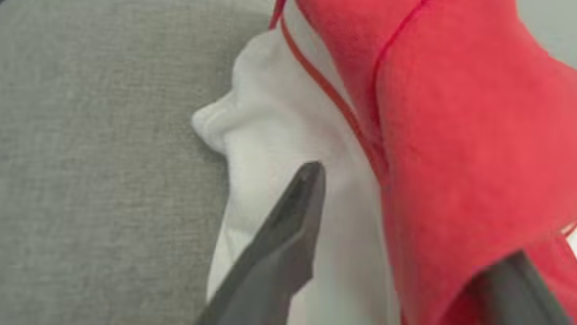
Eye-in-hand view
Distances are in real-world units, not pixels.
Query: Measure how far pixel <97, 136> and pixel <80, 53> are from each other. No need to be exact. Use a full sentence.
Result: A straight line from pixel <97, 136> to pixel <80, 53> would be 5 centimetres long.
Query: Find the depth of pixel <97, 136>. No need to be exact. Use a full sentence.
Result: Pixel <97, 136> has a depth from the camera of 15 centimetres.
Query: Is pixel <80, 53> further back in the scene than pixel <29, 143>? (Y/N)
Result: Y
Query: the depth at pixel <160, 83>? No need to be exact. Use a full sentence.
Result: Pixel <160, 83> is at a depth of 17 centimetres.
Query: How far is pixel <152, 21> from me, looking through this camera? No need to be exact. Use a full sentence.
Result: The distance from the camera to pixel <152, 21> is 19 centimetres.
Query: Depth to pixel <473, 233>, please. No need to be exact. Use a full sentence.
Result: The distance between the lens and pixel <473, 233> is 7 centimetres.
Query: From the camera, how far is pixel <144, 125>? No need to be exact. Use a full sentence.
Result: From where the picture was taken, pixel <144, 125> is about 16 centimetres away.
